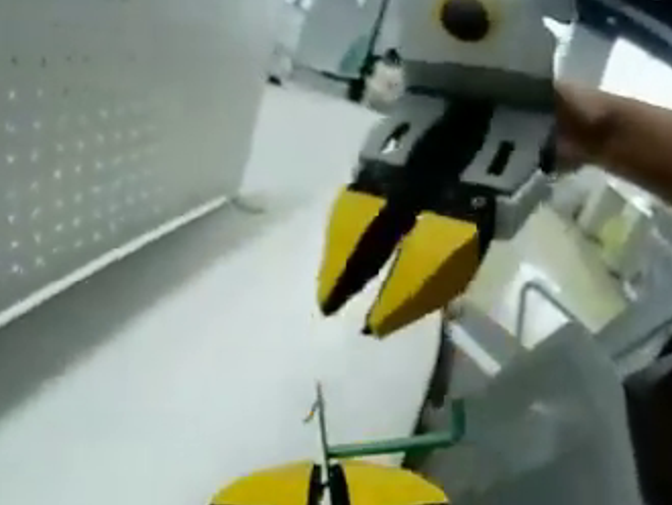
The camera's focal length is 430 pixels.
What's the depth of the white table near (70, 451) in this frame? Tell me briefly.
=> The depth is 242 millimeters.
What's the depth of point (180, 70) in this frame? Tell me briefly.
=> The depth is 414 millimeters.
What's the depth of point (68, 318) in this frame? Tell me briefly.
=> The depth is 347 millimeters.
